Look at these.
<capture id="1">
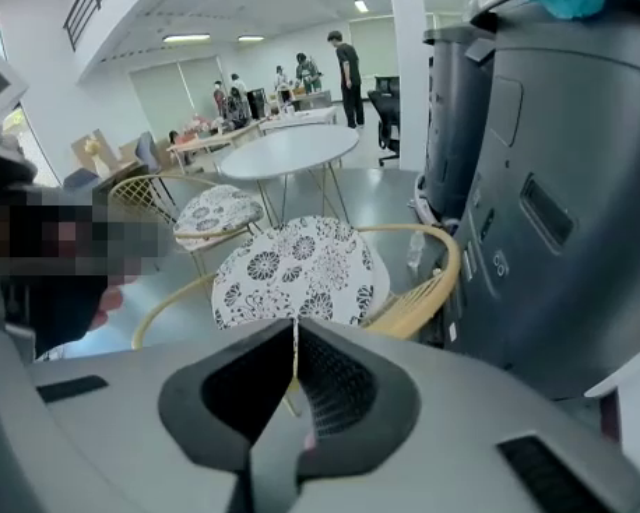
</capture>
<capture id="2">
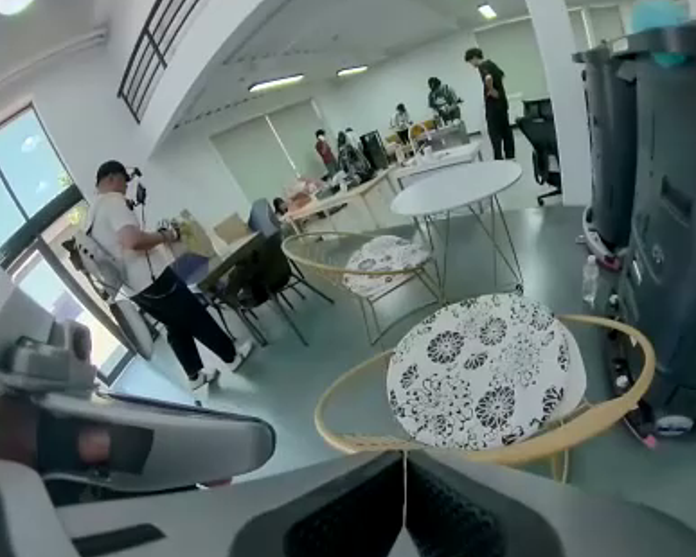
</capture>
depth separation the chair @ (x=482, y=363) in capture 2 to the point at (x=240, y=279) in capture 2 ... 89.7 centimetres
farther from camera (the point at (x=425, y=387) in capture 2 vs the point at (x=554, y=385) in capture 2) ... The point at (x=425, y=387) in capture 2
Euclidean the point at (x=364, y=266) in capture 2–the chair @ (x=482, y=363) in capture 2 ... 65.4 centimetres
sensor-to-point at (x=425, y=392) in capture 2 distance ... 51.3 centimetres
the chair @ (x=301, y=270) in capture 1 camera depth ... 50.8 centimetres
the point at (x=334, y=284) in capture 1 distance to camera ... 44.9 centimetres
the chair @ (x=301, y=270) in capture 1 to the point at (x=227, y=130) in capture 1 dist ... 223.0 centimetres
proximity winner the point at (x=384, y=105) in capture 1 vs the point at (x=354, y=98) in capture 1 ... The point at (x=384, y=105) in capture 1
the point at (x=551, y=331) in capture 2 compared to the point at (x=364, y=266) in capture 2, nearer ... The point at (x=551, y=331) in capture 2
